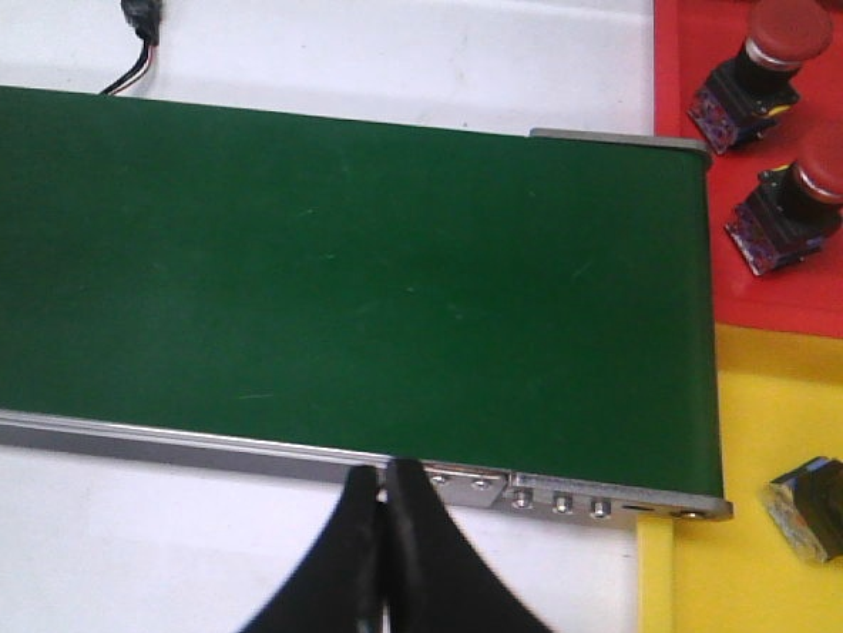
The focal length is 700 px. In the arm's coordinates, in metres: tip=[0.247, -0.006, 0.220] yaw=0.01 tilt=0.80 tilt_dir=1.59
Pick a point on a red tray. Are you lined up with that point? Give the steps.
Red tray: at (796, 298)
Where the gripper would land if lowered vertically: (407, 593)
Gap right in the image ≈ 0.196 m
Gap up in the image ≈ 0.137 m
Image right, in the arm's axes = (cos(yaw), sin(yaw)) = (cos(0.01), sin(0.01)) = (1.000, 0.010)
Image up, in the arm's axes = (-sin(yaw), cos(yaw)) = (-0.010, 1.000)
Move = gap right × image right + gap up × image up = 0.196 × (1.000, 0.010) + 0.137 × (-0.010, 1.000) = (0.195, 0.139) m
Goal = tip + move = (0.247, -0.006) + (0.195, 0.139) = (0.442, 0.133) m
Length of the move = √(0.195² + 0.139²) = 0.239 m
Lined up (within 0.02 m)? 0.239 ≥ 0.02, so no
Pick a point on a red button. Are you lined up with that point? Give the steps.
Red button: at (819, 160)
Where the gripper would land if lowered vertically: (407, 593)
Gap right in the image ≈ 0.178 m
Gap up in the image ≈ 0.164 m
Image right, in the arm's axes = (cos(yaw), sin(yaw)) = (cos(0.01), sin(0.01)) = (1.000, 0.010)
Image up, in the arm's axes = (-sin(yaw), cos(yaw)) = (-0.010, 1.000)
Move = gap right × image right + gap up × image up = 0.178 × (1.000, 0.010) + 0.164 × (-0.010, 1.000) = (0.176, 0.166) m
Goal = tip + move = (0.247, -0.006) + (0.176, 0.166) = (0.423, 0.160) m
Length of the move = √(0.176² + 0.166²) = 0.242 m
Lined up (within 0.02 m)? 0.242 ≥ 0.02, so no
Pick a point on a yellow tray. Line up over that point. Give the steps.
Yellow tray: at (734, 612)
Where the gripper would land if lowered vertically: (407, 593)
Gap right in the image ≈ 0.136 m
Gap up in the image ≈ -0.004 m
Image right, in the arm's axes = (cos(yaw), sin(yaw)) = (cos(0.01), sin(0.01)) = (1.000, 0.010)
Image up, in the arm's axes = (-sin(yaw), cos(yaw)) = (-0.010, 1.000)
Move = gap right × image right + gap up × image up = 0.136 × (1.000, 0.010) + (-0.004) × (-0.010, 1.000) = (0.136, -0.003) m
Goal = tip + move = (0.247, -0.006) + (0.136, -0.003) = (0.383, -0.009) m
Length of the move = √(0.136² + (-0.003)²) = 0.136 m
Lined up before the move (within 0.02 m)? 0.136 ≥ 0.02, so no
